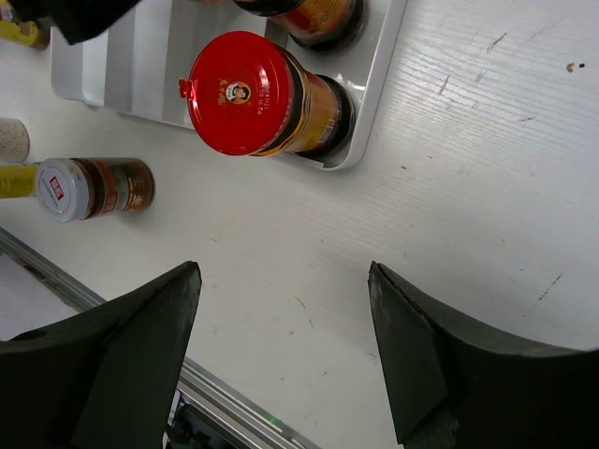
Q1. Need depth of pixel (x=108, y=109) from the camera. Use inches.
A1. 16.7 in.

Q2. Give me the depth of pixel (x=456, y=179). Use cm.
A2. 28.8 cm.

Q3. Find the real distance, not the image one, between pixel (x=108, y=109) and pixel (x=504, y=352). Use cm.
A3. 47.4 cm.

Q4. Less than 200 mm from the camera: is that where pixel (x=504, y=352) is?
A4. Yes.

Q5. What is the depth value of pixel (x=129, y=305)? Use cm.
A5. 9.6 cm.

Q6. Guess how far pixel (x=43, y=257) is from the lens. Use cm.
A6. 52.7 cm.

